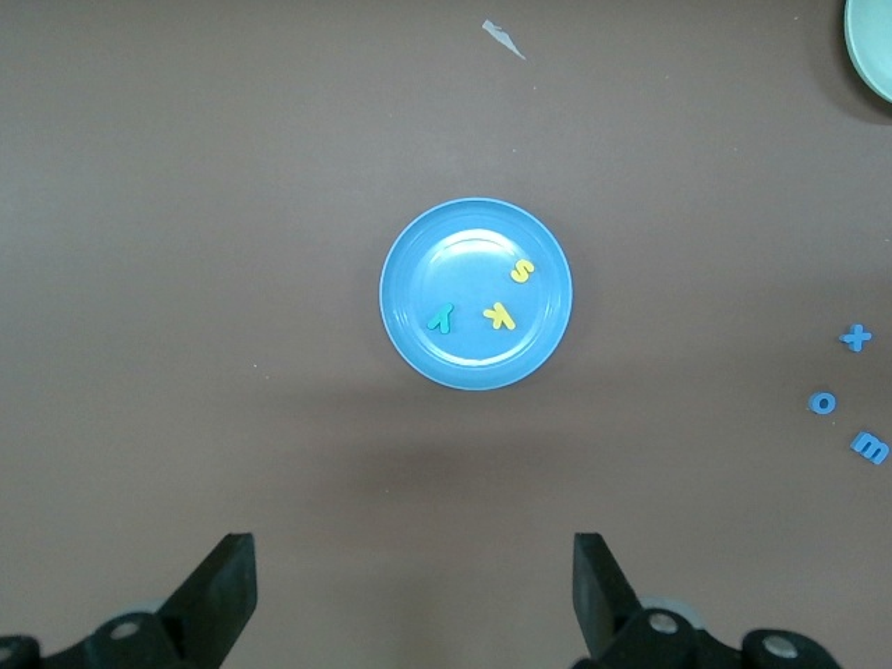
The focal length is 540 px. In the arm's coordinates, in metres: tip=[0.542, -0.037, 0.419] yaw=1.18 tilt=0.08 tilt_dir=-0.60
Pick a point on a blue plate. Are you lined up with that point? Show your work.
Blue plate: pixel (475, 278)
Spot straight below the gripper: (447, 332)
Gap right in the image ≈ 0.031 m
Gap up in the image ≈ 0.057 m
Image right, in the arm's axes = (cos(yaw), sin(yaw)) = (cos(1.18), sin(1.18)) = (0.381, 0.925)
Image up, in the arm's axes = (-sin(yaw), cos(yaw)) = (-0.925, 0.381)
Move = gap right · image right + gap up · image up = 0.031 · (0.381, 0.925) + 0.057 · (-0.925, 0.381) = (-0.041, 0.050) m
Goal = tip + move = (0.542, -0.037) + (-0.041, 0.050) = (0.501, 0.013) m
Length of the move = √((-0.041)² + 0.050²) = 0.065 m
Lined up (within 0.02 m)? 0.065 ≥ 0.02, so no
